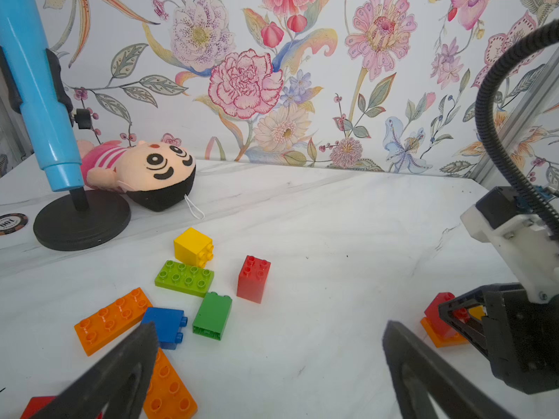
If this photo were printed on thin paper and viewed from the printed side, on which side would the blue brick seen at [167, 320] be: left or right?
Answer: left
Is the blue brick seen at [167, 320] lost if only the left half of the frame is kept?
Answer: no
